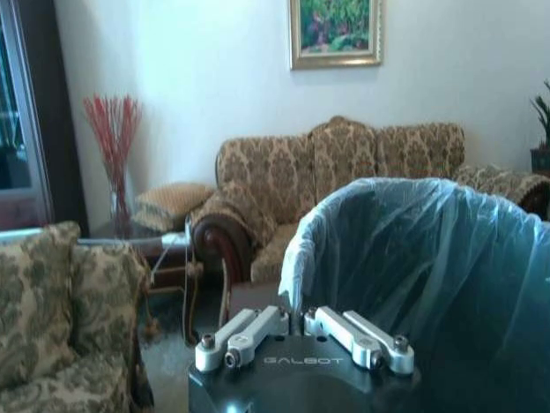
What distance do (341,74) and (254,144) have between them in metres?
0.960

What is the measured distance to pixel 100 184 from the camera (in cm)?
248.4

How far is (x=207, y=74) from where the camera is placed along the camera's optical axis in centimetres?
244.6

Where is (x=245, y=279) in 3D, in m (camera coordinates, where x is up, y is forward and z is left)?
(-0.326, 1.731, 0.176)

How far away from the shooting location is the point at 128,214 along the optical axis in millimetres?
2324

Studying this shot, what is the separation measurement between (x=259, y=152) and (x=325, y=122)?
0.705m

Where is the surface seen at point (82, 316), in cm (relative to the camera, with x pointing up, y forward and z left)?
(-30.2, 106.1, 70.8)

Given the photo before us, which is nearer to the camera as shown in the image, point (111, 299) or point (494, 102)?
point (111, 299)

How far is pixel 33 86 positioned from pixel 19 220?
712 millimetres

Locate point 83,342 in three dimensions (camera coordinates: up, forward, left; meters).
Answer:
(-0.369, 1.043, 0.693)

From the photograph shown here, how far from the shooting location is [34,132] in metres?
1.988

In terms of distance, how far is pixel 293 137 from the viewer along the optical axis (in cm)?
234.0

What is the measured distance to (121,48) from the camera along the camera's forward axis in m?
2.360

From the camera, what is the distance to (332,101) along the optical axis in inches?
101.25

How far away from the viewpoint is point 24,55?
1.918 m

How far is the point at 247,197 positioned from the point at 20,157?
1635 mm

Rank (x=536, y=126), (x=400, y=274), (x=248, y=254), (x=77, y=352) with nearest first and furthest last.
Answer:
(x=400, y=274), (x=77, y=352), (x=248, y=254), (x=536, y=126)

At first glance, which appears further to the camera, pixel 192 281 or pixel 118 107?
pixel 118 107

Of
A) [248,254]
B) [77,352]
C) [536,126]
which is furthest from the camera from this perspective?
[536,126]

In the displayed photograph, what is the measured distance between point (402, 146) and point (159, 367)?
2152mm

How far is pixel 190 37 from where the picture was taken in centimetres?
239.7

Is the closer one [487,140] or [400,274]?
[400,274]

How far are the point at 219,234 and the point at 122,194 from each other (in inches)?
44.10
